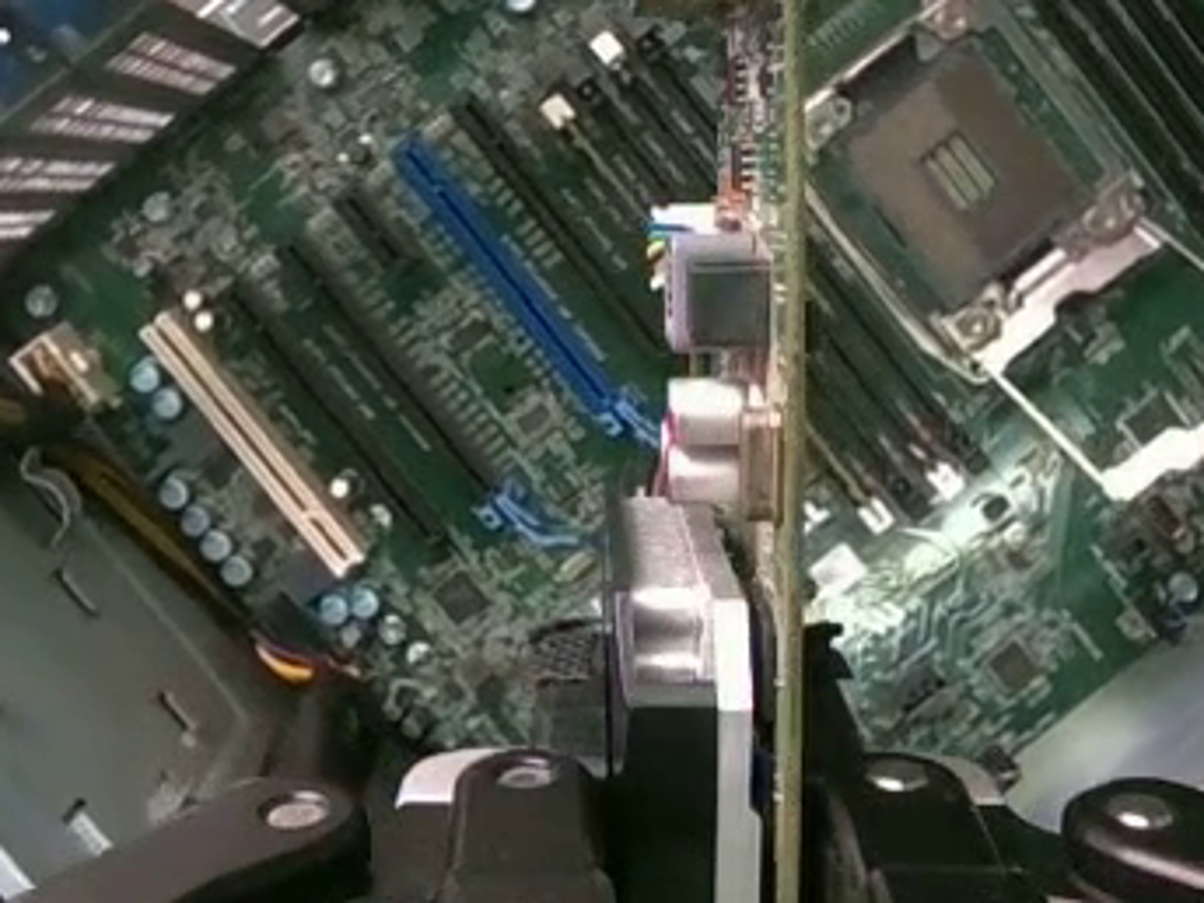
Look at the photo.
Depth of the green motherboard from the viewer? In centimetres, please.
That's 37.5 centimetres.
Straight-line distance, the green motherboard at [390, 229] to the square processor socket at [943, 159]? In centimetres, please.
They're about 15.4 centimetres apart.
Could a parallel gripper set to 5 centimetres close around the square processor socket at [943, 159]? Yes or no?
No
